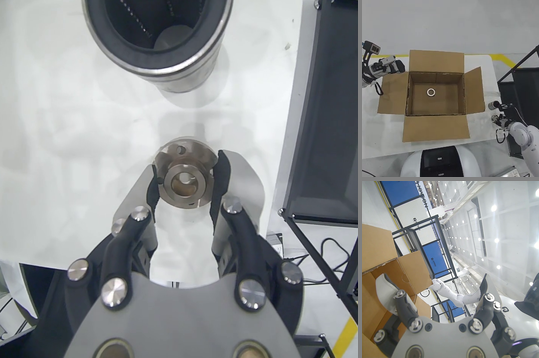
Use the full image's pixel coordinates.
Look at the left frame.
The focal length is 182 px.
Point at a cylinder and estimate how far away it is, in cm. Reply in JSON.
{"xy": [159, 31], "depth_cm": 11.6}
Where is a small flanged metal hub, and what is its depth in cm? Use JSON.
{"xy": [185, 179], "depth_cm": 11.9}
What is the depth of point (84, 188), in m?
0.16
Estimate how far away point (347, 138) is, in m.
0.64
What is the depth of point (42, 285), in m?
0.55
